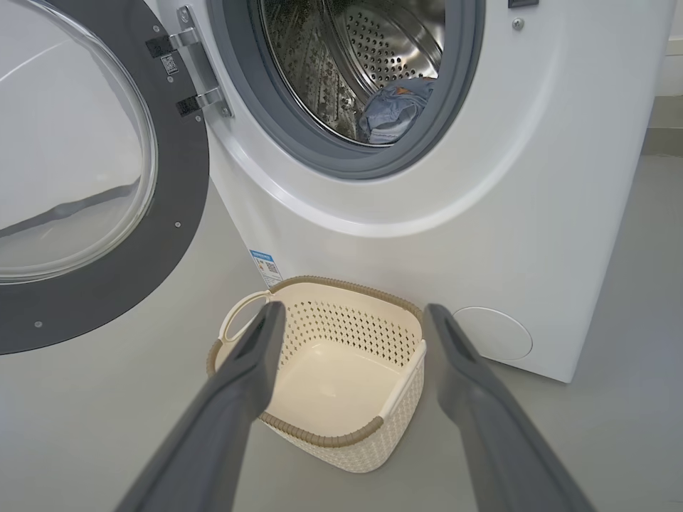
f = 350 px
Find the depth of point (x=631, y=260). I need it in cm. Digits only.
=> 58.9
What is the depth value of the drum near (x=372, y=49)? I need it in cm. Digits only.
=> 62.0
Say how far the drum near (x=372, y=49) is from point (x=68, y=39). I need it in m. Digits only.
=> 0.459
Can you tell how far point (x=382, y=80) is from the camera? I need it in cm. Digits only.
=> 64.1
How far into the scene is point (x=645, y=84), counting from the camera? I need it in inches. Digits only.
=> 8.8
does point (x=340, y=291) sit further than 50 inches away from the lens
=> no
